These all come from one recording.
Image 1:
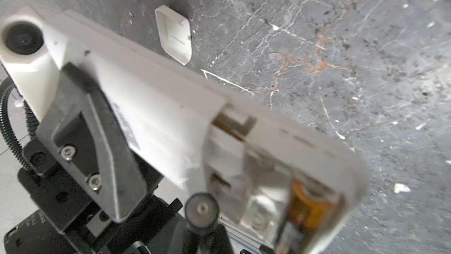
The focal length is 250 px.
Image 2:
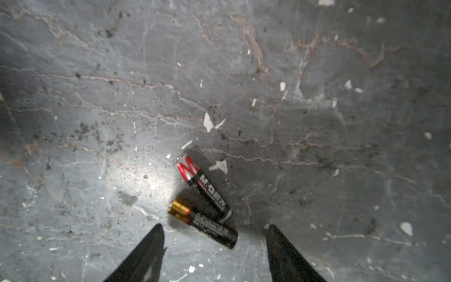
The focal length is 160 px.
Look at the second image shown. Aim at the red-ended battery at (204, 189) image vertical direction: up
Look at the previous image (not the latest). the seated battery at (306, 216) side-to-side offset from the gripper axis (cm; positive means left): -2.5
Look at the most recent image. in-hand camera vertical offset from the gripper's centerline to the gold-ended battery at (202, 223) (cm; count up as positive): +0.7
